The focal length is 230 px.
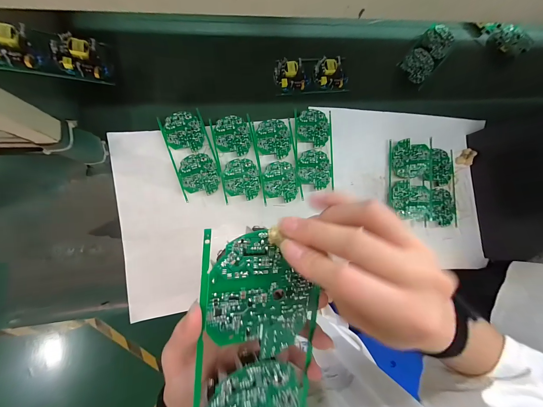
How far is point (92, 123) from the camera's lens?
19.71 inches

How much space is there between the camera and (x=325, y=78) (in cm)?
60.0

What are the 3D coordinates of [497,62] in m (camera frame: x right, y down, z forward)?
(0.726, -0.452, 0.733)

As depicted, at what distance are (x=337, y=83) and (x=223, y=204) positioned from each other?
43.5 cm

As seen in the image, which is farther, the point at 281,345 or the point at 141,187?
the point at 141,187

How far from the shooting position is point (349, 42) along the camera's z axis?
648 mm

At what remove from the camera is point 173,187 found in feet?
1.712

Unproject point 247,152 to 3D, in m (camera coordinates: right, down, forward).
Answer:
(-0.057, -0.122, 0.546)

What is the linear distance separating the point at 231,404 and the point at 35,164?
0.601 meters

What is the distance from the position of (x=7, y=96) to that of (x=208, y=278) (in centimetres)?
37.4

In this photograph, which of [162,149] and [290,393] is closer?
[290,393]

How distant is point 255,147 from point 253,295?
1.405 ft

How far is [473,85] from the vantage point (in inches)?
34.31

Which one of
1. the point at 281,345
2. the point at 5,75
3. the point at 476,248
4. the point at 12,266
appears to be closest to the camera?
the point at 281,345

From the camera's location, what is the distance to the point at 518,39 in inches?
26.69

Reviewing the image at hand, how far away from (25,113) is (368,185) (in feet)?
2.150

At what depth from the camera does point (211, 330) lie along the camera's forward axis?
15.9 centimetres

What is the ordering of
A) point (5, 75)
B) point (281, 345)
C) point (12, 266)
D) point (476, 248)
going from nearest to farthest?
point (281, 345)
point (5, 75)
point (12, 266)
point (476, 248)

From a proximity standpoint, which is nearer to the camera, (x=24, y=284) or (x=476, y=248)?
(x=24, y=284)

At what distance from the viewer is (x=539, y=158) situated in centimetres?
77.2

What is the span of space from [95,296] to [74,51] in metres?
0.514

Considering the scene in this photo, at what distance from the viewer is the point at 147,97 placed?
52.9cm

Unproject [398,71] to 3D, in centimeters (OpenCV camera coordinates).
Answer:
(35.8, -37.3, 64.5)
